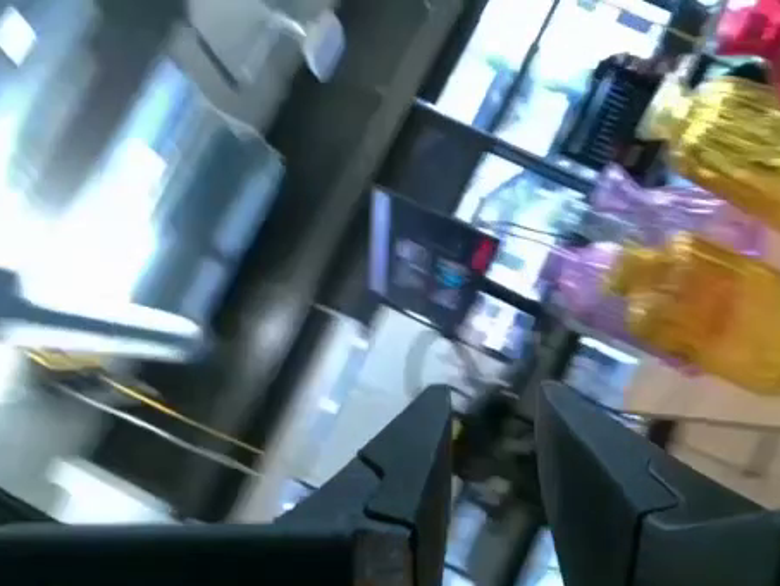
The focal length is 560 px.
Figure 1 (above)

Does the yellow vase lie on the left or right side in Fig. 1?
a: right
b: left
a
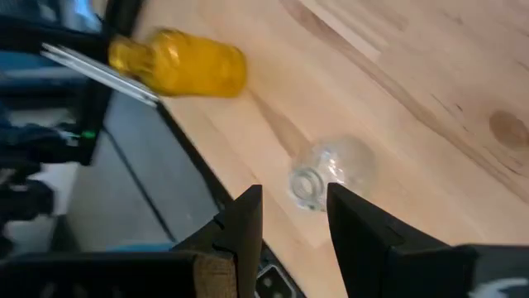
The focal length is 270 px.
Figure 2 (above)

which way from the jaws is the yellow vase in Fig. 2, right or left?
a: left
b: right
a
